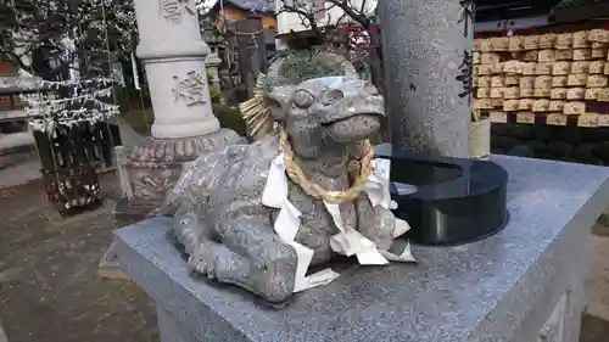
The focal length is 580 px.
* **nearest pick (the carved stone base near x=163, y=164, the stone komainu statue near x=314, y=169):** The stone komainu statue
* **the straw rope around statue near x=292, y=167 physical width:** 0.24m
* **true width of the stone komainu statue near x=314, y=169:** 0.39m
* **the straw rope around statue near x=292, y=167 z-depth:** 1.20m
